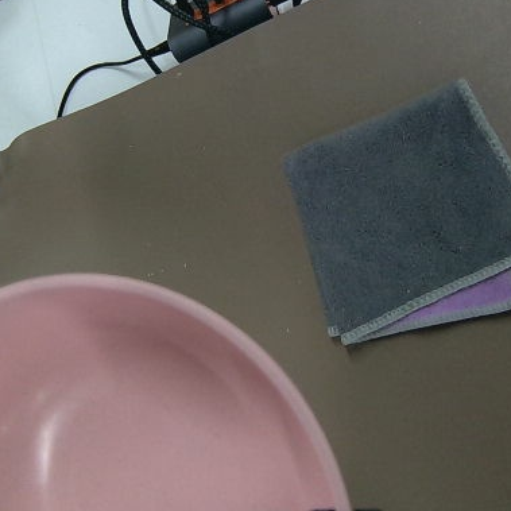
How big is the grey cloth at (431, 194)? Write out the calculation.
True size ~ 12.6 cm
Edges: (310, 254), (508, 157)
Apparent size = sqrt((508 - 310)**2 + (254 - 157)**2) = 220 px
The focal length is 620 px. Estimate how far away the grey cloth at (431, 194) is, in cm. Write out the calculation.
Distance = focal length * true size / apparent size = 620 * 12.6 / 220 = 35.5 cm
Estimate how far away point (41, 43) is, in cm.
63.1
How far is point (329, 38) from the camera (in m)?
0.397
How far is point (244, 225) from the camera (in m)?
0.404
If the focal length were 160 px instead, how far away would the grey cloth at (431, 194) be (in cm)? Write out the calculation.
Distance = focal length * true size / apparent size = 160 * 12.6 / 220 = 9.2 cm
